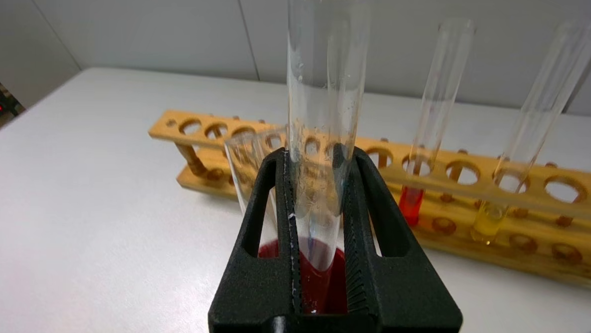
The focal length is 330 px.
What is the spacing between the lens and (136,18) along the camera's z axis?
516mm

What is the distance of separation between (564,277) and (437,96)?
0.182 m

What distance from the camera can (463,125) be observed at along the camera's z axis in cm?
38.3

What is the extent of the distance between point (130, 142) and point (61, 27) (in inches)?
13.32

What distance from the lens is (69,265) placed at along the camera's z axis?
316 mm

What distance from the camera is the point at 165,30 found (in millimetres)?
512

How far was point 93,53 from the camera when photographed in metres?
0.617

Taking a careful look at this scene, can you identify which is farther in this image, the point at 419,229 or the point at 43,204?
the point at 43,204

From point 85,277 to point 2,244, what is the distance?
126 mm

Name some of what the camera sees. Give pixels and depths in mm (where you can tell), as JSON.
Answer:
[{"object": "empty tube", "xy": [329, 87]}, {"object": "dark red cup", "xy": [316, 287]}, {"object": "wooden rack", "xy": [206, 133], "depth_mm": 298}]

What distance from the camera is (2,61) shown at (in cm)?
76.1

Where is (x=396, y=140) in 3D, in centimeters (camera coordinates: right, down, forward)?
(11.8, -3.0, 38.2)

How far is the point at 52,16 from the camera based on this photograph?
58.4 cm

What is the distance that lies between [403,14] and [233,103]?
0.254 metres

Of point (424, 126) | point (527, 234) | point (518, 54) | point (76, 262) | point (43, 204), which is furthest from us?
point (43, 204)

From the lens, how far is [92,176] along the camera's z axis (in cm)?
40.7

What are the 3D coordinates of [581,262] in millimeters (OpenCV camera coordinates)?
(215, 72, 246)
